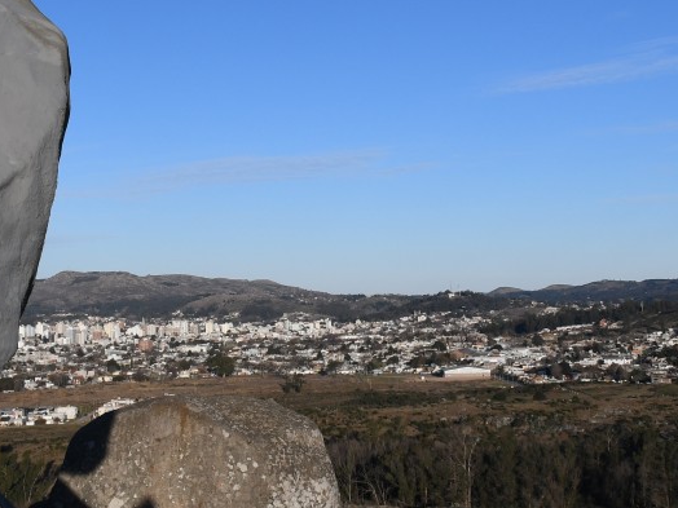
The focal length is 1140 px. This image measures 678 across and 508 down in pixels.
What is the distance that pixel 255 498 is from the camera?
1211cm

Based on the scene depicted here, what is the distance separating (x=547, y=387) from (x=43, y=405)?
32.8m

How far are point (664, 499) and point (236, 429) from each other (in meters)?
29.2

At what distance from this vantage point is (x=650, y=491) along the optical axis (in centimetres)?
3951

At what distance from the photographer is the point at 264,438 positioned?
12490 millimetres

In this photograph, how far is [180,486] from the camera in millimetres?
11904

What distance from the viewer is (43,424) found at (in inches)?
2328

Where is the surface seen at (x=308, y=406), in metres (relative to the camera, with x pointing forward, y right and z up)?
(68.64, -1.91, -9.01)

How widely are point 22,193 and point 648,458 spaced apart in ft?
123

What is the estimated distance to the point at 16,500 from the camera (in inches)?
876

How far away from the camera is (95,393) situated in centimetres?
7439

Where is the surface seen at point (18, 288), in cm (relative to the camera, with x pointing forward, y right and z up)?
(675, -193, -21)

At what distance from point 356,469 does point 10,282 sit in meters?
37.2

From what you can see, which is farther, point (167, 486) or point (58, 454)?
point (58, 454)

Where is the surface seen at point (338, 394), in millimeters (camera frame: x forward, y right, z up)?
(78990, -164, -9552)

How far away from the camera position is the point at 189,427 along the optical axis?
12.2 metres

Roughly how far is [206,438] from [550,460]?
32.1 meters

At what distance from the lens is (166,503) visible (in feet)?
39.0

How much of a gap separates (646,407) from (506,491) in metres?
23.4
